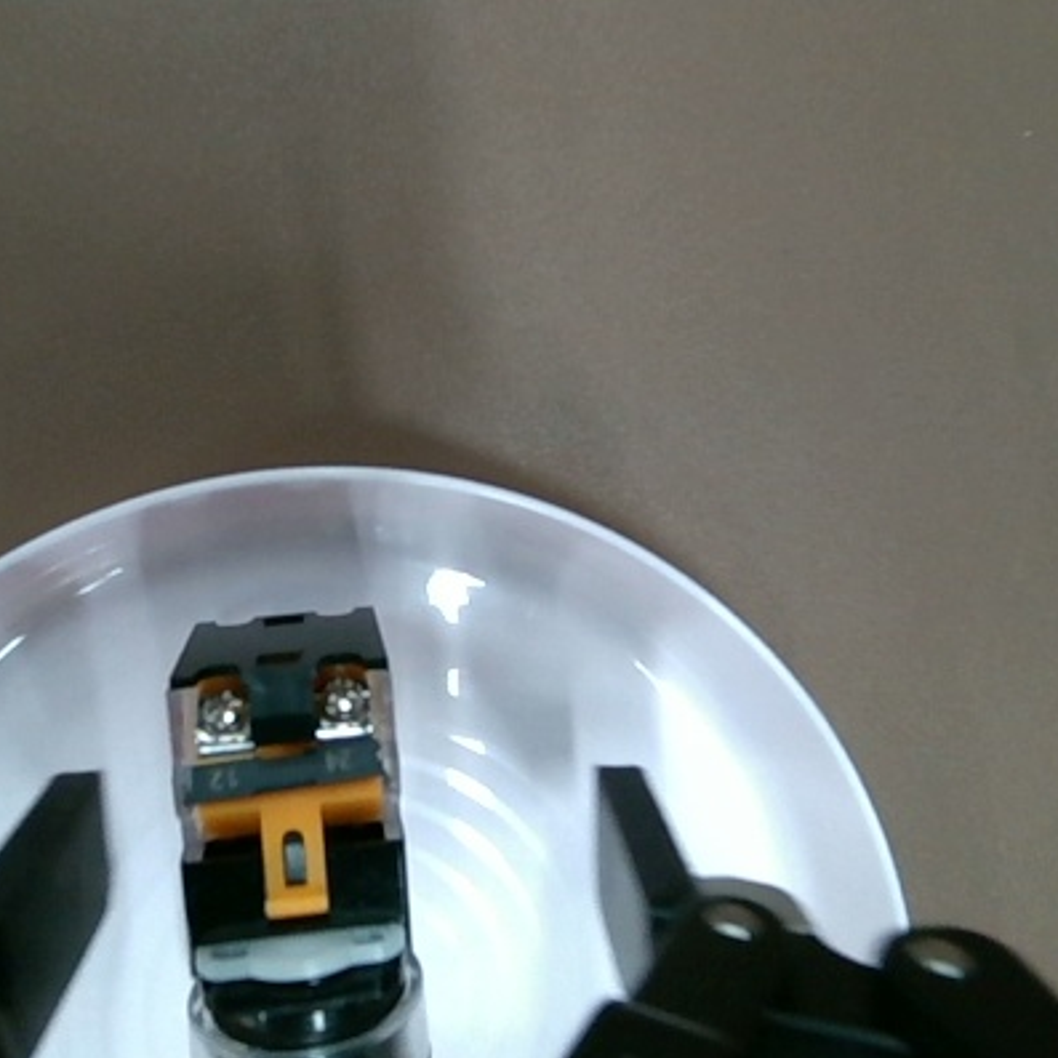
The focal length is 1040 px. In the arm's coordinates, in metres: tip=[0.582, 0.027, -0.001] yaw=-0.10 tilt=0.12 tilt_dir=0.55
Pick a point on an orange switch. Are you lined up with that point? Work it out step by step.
Orange switch: at (294, 811)
Spot straight below the gripper: (348, 803)
Gap right in the picture: about -0.008 m
Gap up in the picture: about 0.011 m
Picture right, in the arm's axes = (cos(yaw), sin(yaw)) = (cos(-0.10), sin(-0.10)) = (0.995, -0.100)
Picture up, in the arm's axes = (-sin(yaw), cos(yaw)) = (0.100, 0.995)
Move = gap right * picture right + gap up * picture up = -0.008 * (0.995, -0.100) + 0.011 * (0.100, 0.995) = (-0.007, 0.012) m
Goal = tip + move = (0.582, 0.027) + (-0.007, 0.012) = (0.575, 0.039) m
Distance to move = sqrt((-0.007)^2 + 0.012^2) = 0.014 m
Lined up (within 0.02 m)? 0.014 < 0.02, so yes
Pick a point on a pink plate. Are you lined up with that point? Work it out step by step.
Pink plate: at (680, 662)
Spot straight below the gripper: (348, 803)
Gap right in the picture: about 0.053 m
Gap up in the picture: about 0.021 m
Picture right, in the arm's axes = (cos(yaw), sin(yaw)) = (cos(-0.10), sin(-0.10)) = (0.995, -0.100)
Picture up, in the arm's axes = (-sin(yaw), cos(yaw)) = (0.100, 0.995)
Move = gap right * picture right + gap up * picture up = 0.053 * (0.995, -0.100) + 0.021 * (0.100, 0.995) = (0.055, 0.016) m
Goal = tip + move = (0.582, 0.027) + (0.055, 0.016) = (0.637, 0.043) m
Distance to move = sqrt(0.055^2 + 0.016^2) = 0.057 m
Lined up (within 0.02 m)? 0.057 >= 0.02, so no
